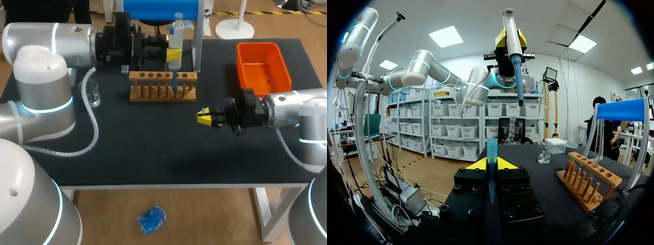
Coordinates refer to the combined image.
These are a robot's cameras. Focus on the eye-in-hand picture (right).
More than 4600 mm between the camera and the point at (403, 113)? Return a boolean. false
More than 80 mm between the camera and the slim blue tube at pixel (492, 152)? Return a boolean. true
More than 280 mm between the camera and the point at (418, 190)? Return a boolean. true
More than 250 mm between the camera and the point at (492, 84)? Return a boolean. true
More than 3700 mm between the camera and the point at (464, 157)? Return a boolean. false
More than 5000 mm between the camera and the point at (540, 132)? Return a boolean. false
